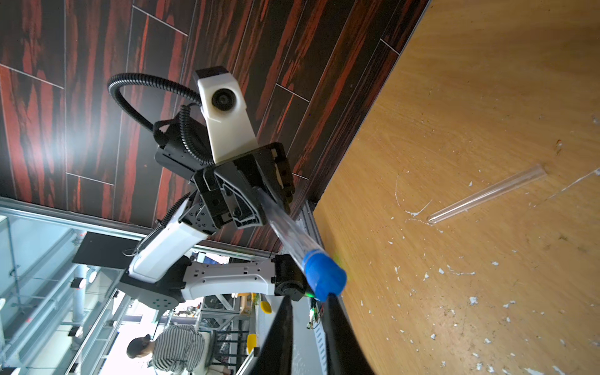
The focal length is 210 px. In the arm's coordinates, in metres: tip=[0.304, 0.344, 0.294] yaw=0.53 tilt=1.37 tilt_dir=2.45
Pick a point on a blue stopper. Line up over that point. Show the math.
Blue stopper: pixel (326, 276)
Spot straight below the gripper: (559, 347)
Error right in the picture ≈ 0.001 m
Error up in the picture ≈ 0.014 m
Picture right, in the arm's axes = (cos(yaw), sin(yaw)) = (cos(0.53), sin(0.53)) = (0.863, 0.506)
Picture up, in the arm's axes = (-sin(yaw), cos(yaw)) = (-0.506, 0.863)
Move = error right × picture right + error up × picture up = 0.001 × (0.863, 0.506) + 0.014 × (-0.506, 0.863) = (-0.006, 0.013) m
New position = tip + move = (0.304, 0.344) + (-0.006, 0.013) = (0.298, 0.357) m
Length of the move = √((-0.006)² + 0.013²) = 0.014 m
Lined up to begin with (within 0.02 m)? 0.014 < 0.02, so yes
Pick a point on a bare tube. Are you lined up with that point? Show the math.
Bare tube: pixel (522, 178)
Spot straight below the gripper: (559, 347)
Error right in the picture ≈ 0.061 m, after correcting for the viewing angle (in raw pixels, the point is left of the landing spot)
Error up in the picture ≈ 0.157 m
Picture right, in the arm's axes = (cos(yaw), sin(yaw)) = (cos(0.53), sin(0.53)) = (0.863, 0.506)
Picture up, in the arm's axes = (-sin(yaw), cos(yaw)) = (-0.506, 0.863)
Move = error right × picture right + error up × picture up = 0.061 × (0.863, 0.506) + 0.157 × (-0.506, 0.863) = (-0.027, 0.166) m
New position = tip + move = (0.304, 0.344) + (-0.027, 0.166) = (0.277, 0.510) m
Length of the move = √((-0.027)² + 0.166²) = 0.168 m
Lined up (within 0.02 m)? 0.168 ≥ 0.02, so no
